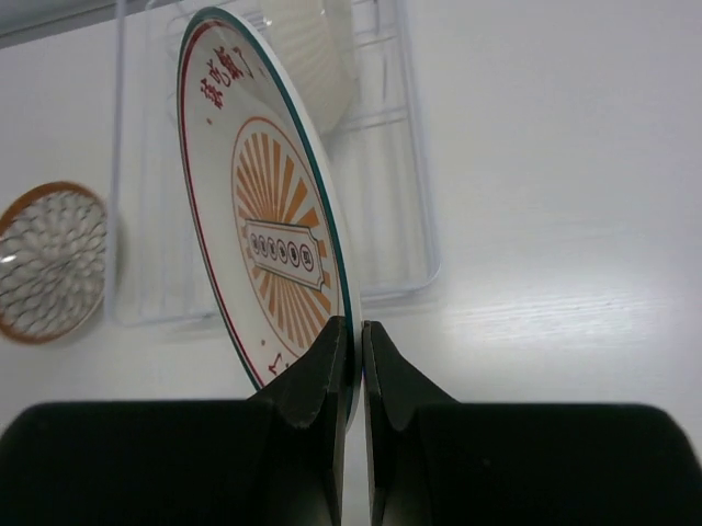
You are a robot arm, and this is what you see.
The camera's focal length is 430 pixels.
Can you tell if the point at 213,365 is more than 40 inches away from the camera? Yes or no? no
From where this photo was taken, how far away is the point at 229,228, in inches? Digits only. 9.8
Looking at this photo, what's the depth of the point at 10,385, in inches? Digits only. 21.1
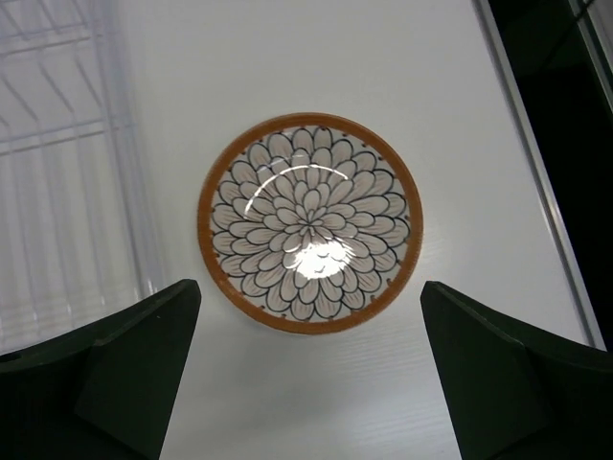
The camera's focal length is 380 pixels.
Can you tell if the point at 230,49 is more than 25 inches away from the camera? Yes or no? no
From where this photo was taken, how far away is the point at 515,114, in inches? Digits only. 15.9
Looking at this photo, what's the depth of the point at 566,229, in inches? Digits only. 15.2
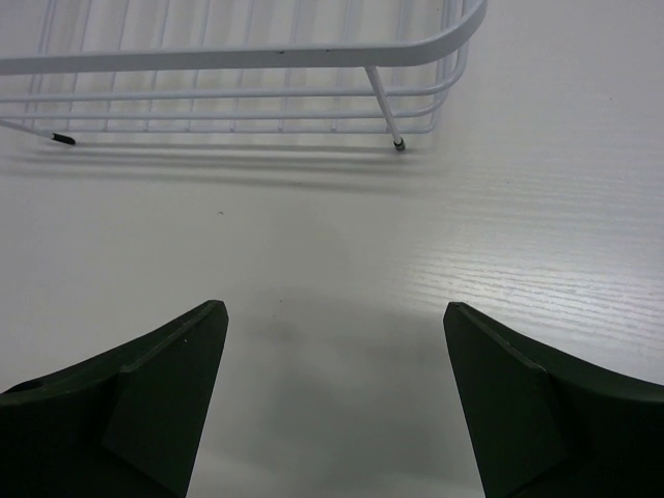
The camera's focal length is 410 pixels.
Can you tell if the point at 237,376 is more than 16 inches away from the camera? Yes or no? no
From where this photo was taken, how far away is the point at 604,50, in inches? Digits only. 8.1
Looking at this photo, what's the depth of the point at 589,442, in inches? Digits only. 2.5
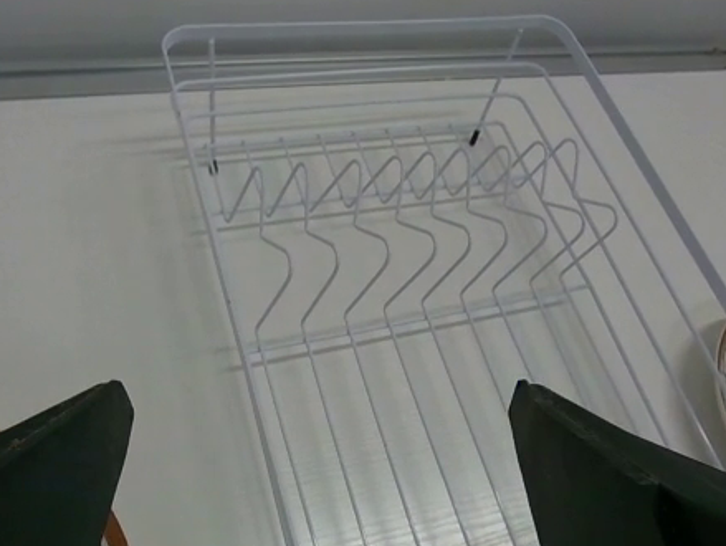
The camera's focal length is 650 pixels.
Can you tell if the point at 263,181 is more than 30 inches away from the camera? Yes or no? no
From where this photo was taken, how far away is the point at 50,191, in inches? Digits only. 18.2
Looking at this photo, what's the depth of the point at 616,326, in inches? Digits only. 20.4
